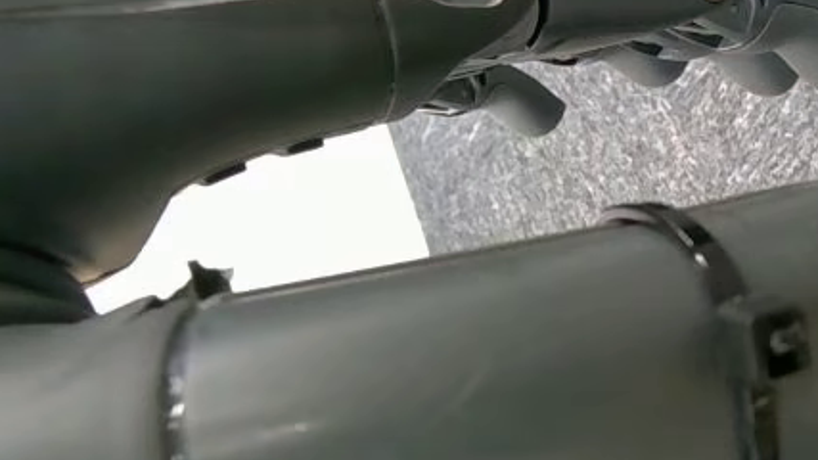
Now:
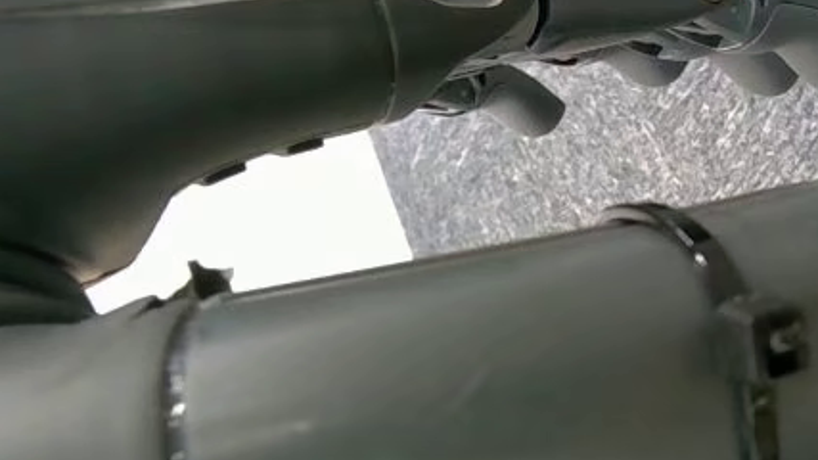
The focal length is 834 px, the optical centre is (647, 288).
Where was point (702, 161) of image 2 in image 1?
[718, 141]
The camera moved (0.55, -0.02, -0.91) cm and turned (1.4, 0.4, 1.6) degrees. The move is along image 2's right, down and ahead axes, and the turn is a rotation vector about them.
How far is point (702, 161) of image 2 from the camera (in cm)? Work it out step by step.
In image 1: (718, 141)
Lens distortion: small
Without the rotation = (718, 141) rotated by (-1.4, -0.4, -1.6) degrees = (708, 160)
Parallax in x = 708 - 702 = 6 px, too small to triangulate
Depth ≈ 75.3 cm
